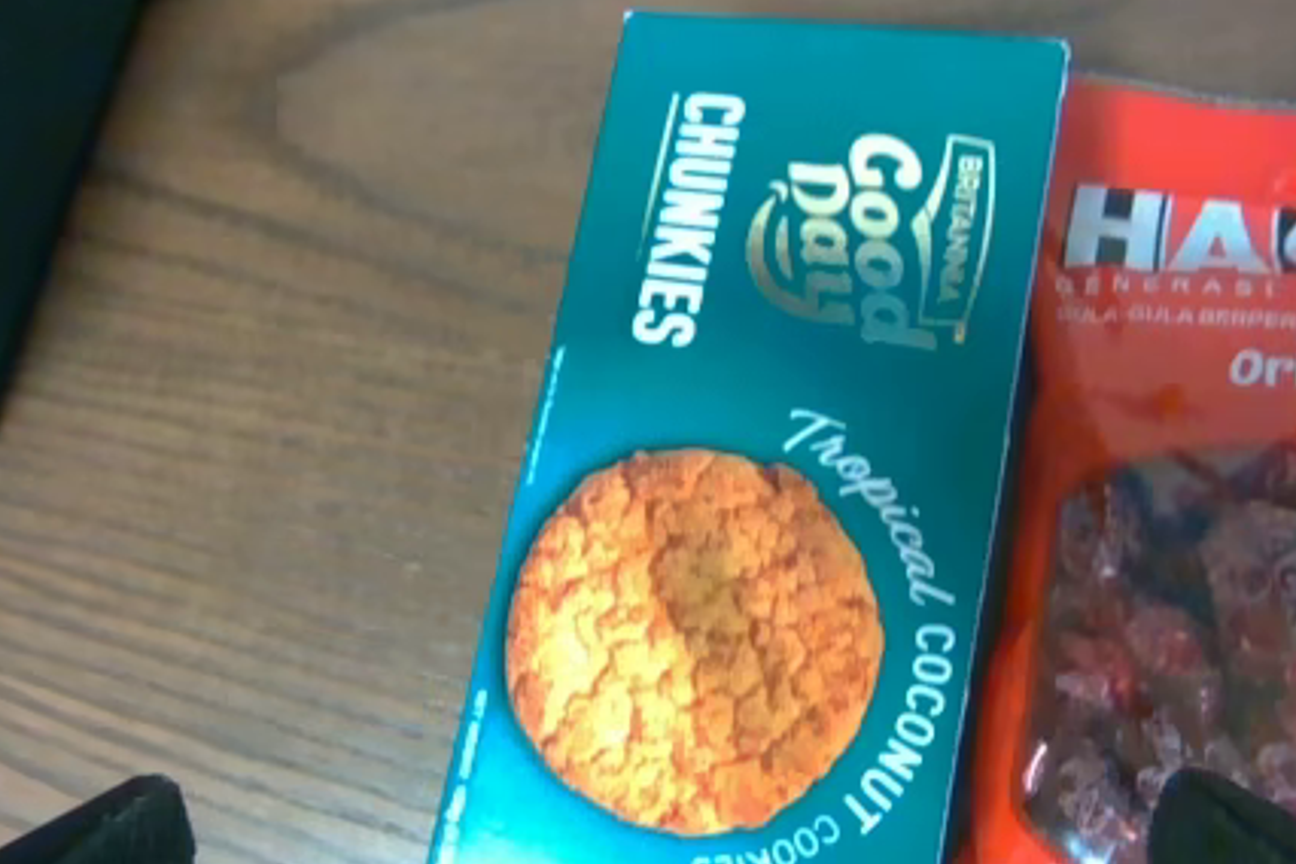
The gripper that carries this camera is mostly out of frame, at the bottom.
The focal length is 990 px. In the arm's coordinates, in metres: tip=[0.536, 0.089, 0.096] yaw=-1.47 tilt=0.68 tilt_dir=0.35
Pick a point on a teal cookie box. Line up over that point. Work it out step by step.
Teal cookie box: pixel (798, 290)
Where the gripper would land: (734, 802)
Gap right in the picture ~ 0.012 m
Gap up in the picture ~ 0.082 m
Picture right, in the arm's axes = (cos(yaw), sin(yaw)) = (cos(-1.47), sin(-1.47)) = (0.101, -0.995)
Picture up, in the arm's axes = (-sin(yaw), cos(yaw)) = (0.995, 0.101)
Move = gap right * picture right + gap up * picture up = 0.012 * (0.101, -0.995) + 0.082 * (0.995, 0.101) = (0.083, -0.004) m
Goal = tip + move = (0.536, 0.089) + (0.083, -0.004) = (0.619, 0.085) m
Length of the move = sqrt(0.083**2 + (-0.004)**2) = 0.083 m
Lined up to begin with (within 0.02 m)? 0.083 >= 0.02, so no
